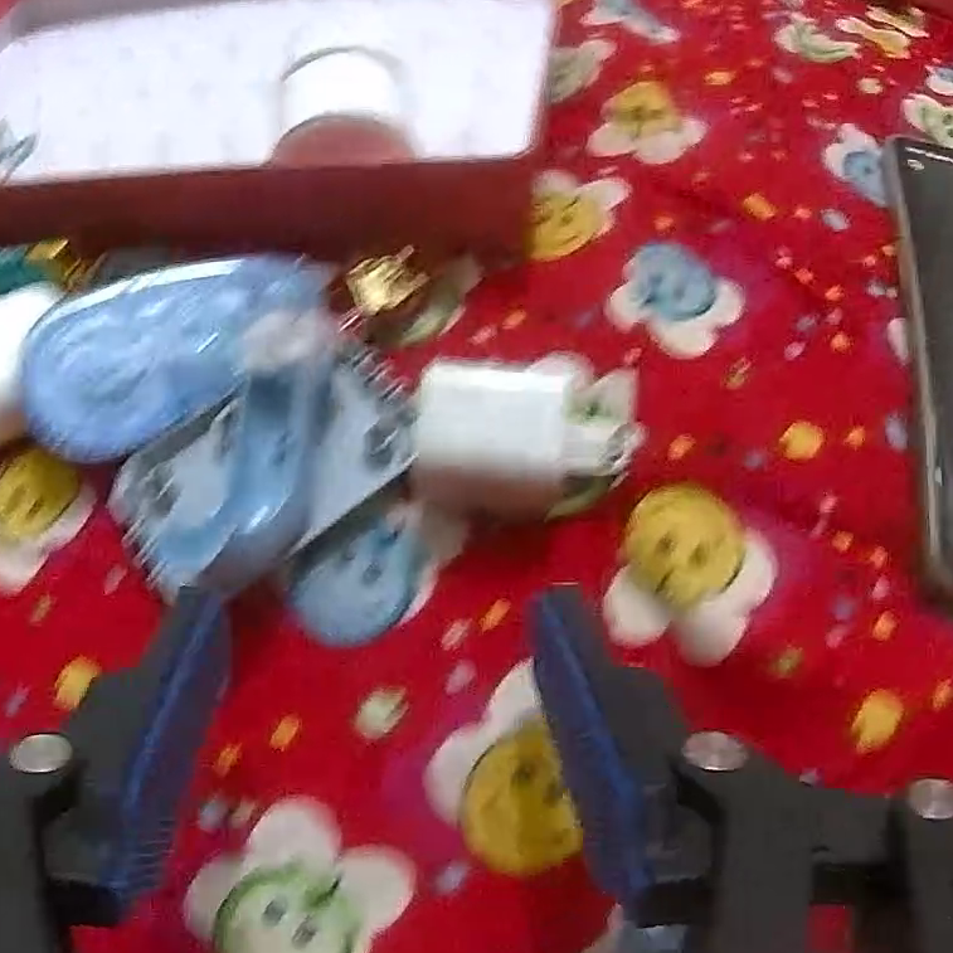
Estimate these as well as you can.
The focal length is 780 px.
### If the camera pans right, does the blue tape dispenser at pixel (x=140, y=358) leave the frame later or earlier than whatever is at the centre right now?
earlier

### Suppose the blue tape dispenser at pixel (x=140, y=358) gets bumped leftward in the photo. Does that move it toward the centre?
no

